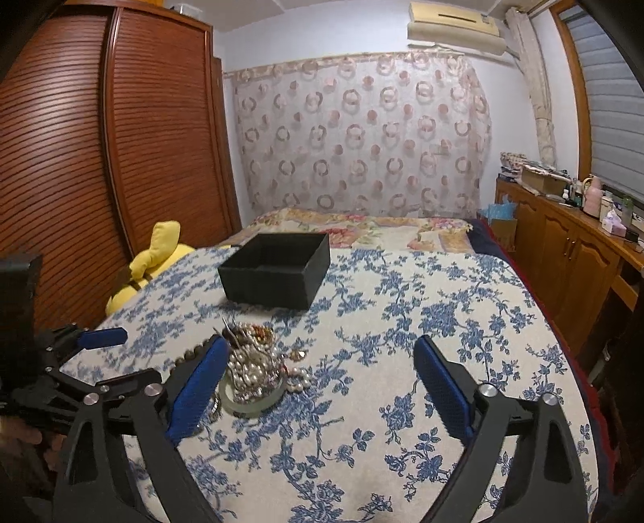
**Question:** Quick one: depth of pixel <451, 87>? Use metres.
**Answer:** 1.43

**Question:** I want to know how far pixel <259, 281> is from the camera. Use metres.
**Answer:** 0.31

**Question:** Say which is more distant from the camera: pixel <500, 239> or pixel <188, 149>.
**Answer:** pixel <500, 239>

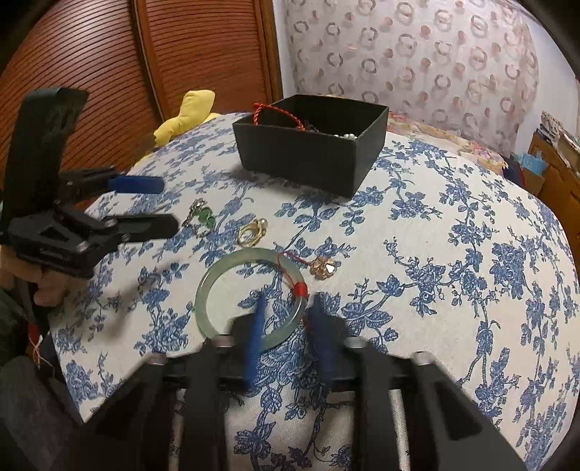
**Question:** Quick one: depth of pixel <245, 308>? Use metres.
**Answer:** 0.13

**Question:** I want to know how far pixel <334, 255> is from the camera. Use metres.
**Answer:** 0.15

**Question:** Say which is more distant from the camera: pixel <323, 175> or pixel <298, 261>.
**Answer:** pixel <323, 175>

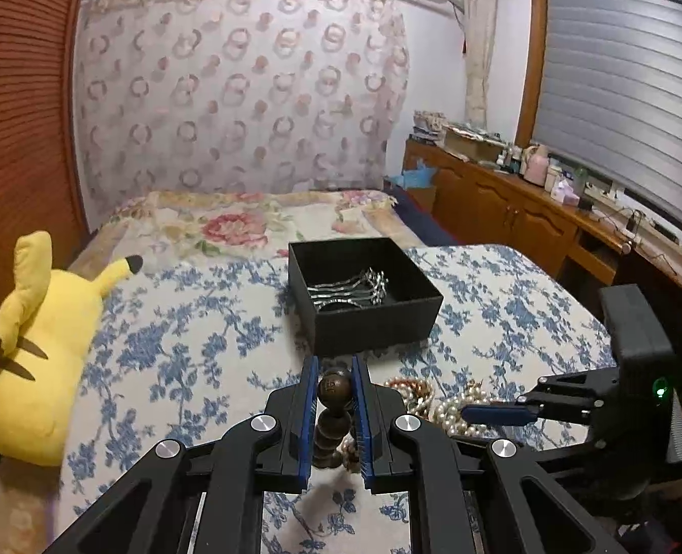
**Question:** Quick one: depth of pixel <247, 331>? Use metres.
**Answer:** 0.30

**Question:** I want to know how far pixel <599, 361> is from the camera. Use metres.
**Answer:** 0.30

**Question:** Say which is more distant from the camera: pixel <169, 144> or pixel <537, 211>.
**Answer:** pixel <169, 144>

